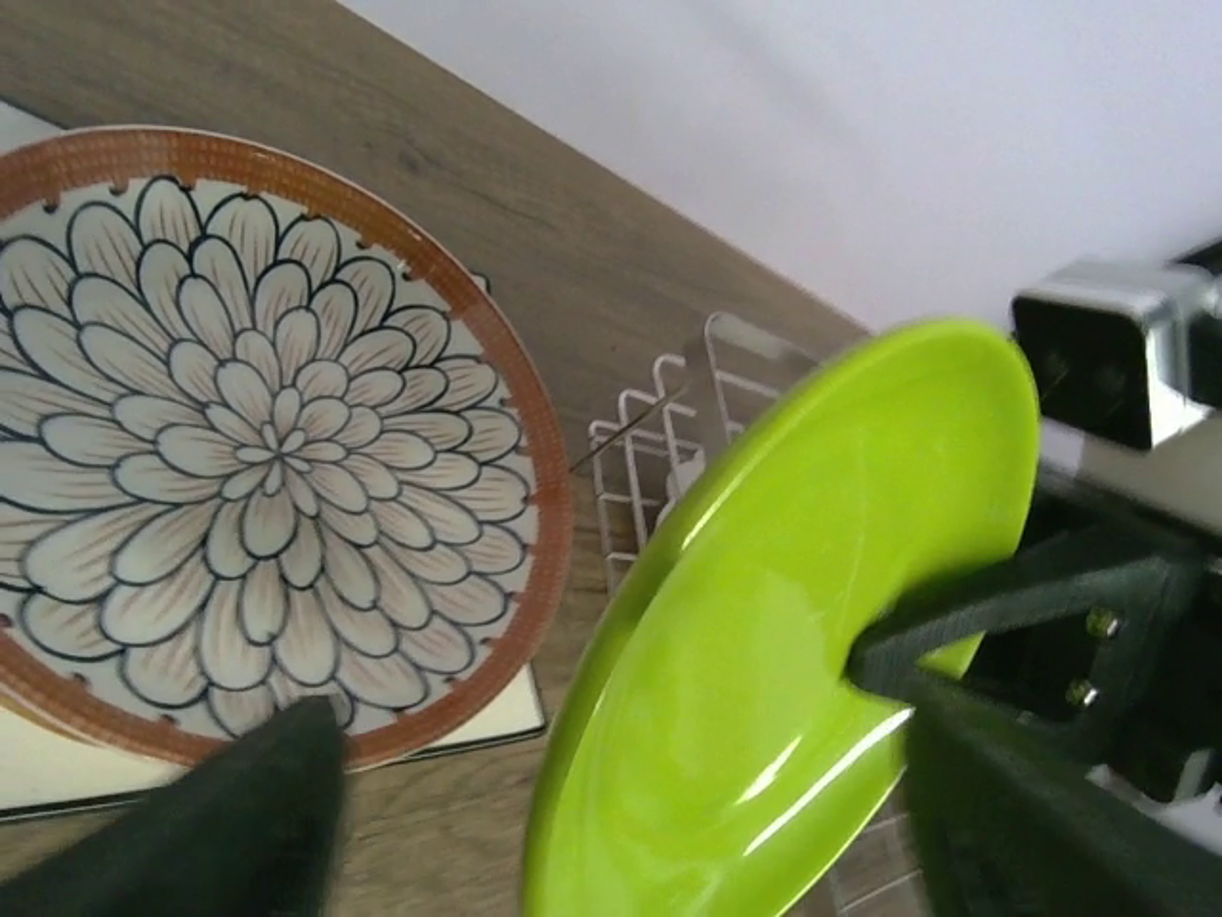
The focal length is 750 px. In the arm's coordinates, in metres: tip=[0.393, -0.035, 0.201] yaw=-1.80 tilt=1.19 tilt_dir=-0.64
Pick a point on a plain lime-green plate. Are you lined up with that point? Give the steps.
Plain lime-green plate: at (715, 765)
Going straight down, the gripper lands at: (586, 747)
Gap right in the image ≈ 0.065 m
Gap up in the image ≈ 0.011 m (as if seen from straight overhead; perspective puts the point's pixel below the landing spot)
Image right, in the arm's axes = (cos(yaw), sin(yaw)) = (cos(-1.80), sin(-1.80)) = (-0.227, -0.974)
Image up, in the arm's axes = (-sin(yaw), cos(yaw)) = (0.974, -0.227)
Move = gap right × image right + gap up × image up = 0.065 × (-0.227, -0.974) + 0.011 × (0.974, -0.227) = (-0.004, -0.066) m
New position = tip + move = (0.393, -0.035) + (-0.004, -0.066) = (0.389, -0.101) m
Length of the move = √((-0.004)² + (-0.066)²) = 0.066 m
Lined up (within 0.02 m)? 0.066 ≥ 0.02, so no
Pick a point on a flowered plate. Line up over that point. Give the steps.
Flowered plate: at (287, 482)
Going straight down, the gripper lands at: (586, 747)
Gap right in the image ≈ -0.002 m
Gap up in the image ≈ 0.107 m
Image right, in the arm's axes = (cos(yaw), sin(yaw)) = (cos(-1.80), sin(-1.80)) = (-0.227, -0.974)
Image up, in the arm's axes = (-sin(yaw), cos(yaw)) = (0.974, -0.227)
Move = gap right × image right + gap up × image up = -0.002 × (-0.227, -0.974) + 0.107 × (0.974, -0.227) = (0.105, -0.022) m
New position = tip + move = (0.393, -0.035) + (0.105, -0.022) = (0.498, -0.057) m
Length of the move = √(0.105² + (-0.022)²) = 0.107 m
Lined up to begin with (within 0.02 m)? 0.107 ≥ 0.02, so no
